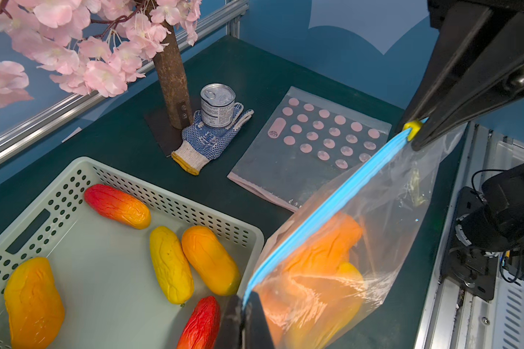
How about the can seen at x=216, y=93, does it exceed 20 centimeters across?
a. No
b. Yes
a.
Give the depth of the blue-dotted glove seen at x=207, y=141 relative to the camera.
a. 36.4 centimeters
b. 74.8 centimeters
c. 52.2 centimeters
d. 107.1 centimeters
c.
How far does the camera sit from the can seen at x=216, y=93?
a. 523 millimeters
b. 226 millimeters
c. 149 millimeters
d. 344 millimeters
a.
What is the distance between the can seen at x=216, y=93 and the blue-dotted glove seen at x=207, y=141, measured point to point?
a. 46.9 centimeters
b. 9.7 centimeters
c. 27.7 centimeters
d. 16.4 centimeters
b.
